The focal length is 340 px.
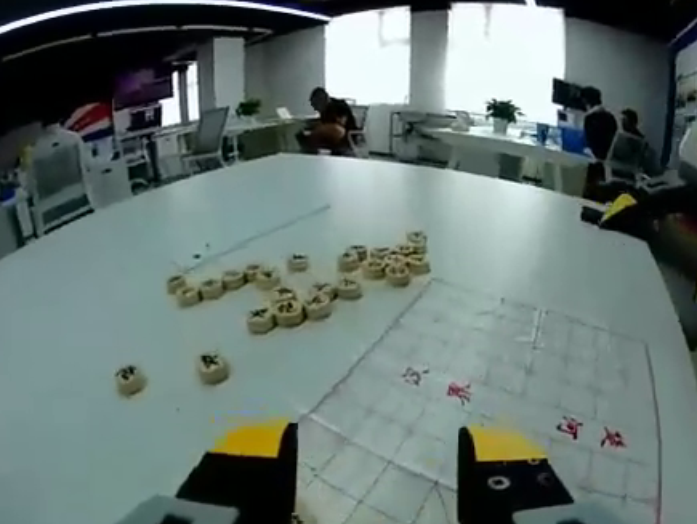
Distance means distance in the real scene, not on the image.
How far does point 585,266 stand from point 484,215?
0.706ft

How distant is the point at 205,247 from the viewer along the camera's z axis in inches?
18.23

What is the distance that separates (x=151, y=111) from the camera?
100.39 inches

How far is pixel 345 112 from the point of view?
3820 mm

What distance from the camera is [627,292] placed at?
31.9 cm

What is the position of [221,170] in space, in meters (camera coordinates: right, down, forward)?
(-0.414, -0.298, 1.022)

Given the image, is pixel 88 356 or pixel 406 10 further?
pixel 406 10

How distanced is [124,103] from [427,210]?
311.7cm

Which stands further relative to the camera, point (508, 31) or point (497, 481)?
point (508, 31)

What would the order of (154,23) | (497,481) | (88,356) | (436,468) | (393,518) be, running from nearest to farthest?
(497,481), (393,518), (436,468), (88,356), (154,23)

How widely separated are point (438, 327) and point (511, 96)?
4.70m

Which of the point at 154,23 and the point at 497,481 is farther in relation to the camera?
the point at 154,23

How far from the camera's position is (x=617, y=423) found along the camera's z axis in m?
0.17

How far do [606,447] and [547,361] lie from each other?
0.10 metres

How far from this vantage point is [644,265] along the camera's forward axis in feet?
1.25

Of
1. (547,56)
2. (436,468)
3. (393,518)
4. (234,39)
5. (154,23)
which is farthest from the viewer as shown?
(234,39)

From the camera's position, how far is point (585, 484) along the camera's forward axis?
0.13 metres

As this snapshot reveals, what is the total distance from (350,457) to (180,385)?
14.4 cm

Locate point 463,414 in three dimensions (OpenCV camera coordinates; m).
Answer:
(0.077, 0.102, 0.202)

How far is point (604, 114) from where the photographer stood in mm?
2266

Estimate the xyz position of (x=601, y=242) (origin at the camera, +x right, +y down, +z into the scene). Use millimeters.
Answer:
(425, -37, 454)

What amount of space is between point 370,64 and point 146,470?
566.7cm

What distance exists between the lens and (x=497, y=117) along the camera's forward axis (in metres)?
2.75
